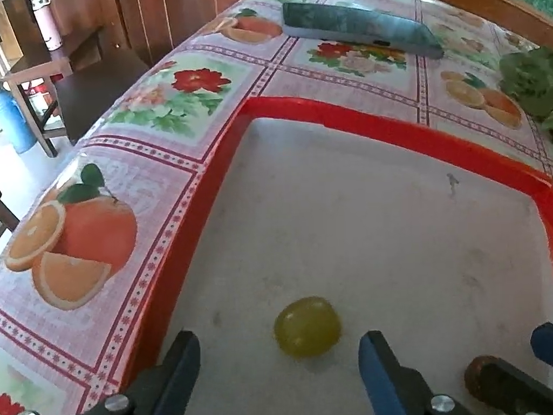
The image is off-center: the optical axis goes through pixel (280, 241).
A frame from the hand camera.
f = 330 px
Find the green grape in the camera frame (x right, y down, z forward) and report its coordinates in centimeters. (1.1, 2.9, 12.3)
